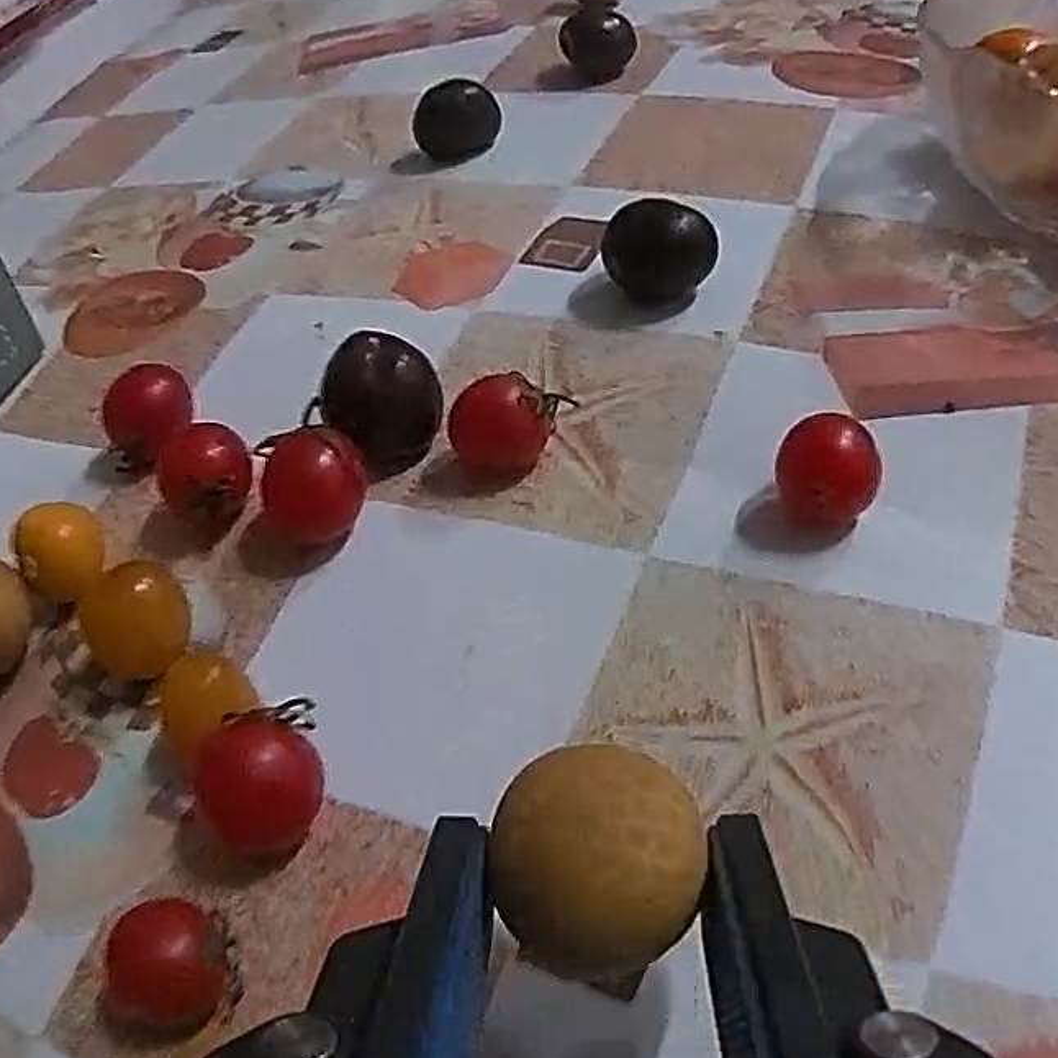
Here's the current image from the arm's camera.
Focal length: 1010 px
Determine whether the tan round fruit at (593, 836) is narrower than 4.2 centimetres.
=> Yes.
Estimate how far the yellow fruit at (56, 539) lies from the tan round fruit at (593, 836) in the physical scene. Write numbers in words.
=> Fourteen centimetres.
